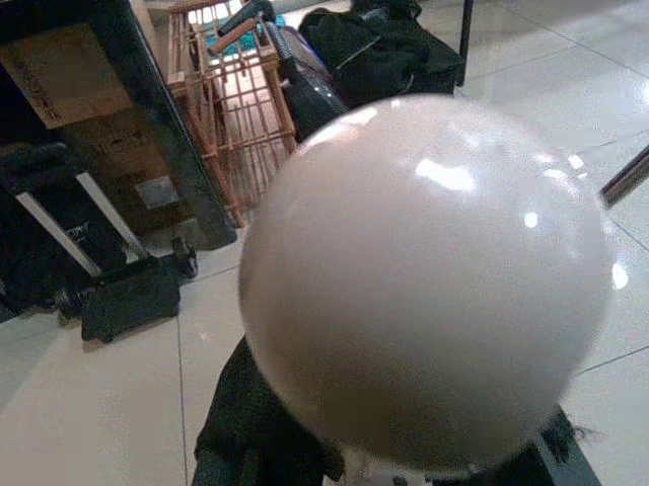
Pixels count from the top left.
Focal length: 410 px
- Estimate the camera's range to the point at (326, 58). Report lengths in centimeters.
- Looks like 117.6 cm.
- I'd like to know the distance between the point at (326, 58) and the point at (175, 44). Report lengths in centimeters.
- My estimate is 40.0 cm.
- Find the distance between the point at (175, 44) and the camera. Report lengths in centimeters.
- It's roughly 103.9 cm from the lens.
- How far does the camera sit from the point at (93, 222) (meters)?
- Depth: 1.053 m.
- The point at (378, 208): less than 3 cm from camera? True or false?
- False
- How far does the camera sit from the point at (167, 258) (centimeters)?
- 107.9 cm.
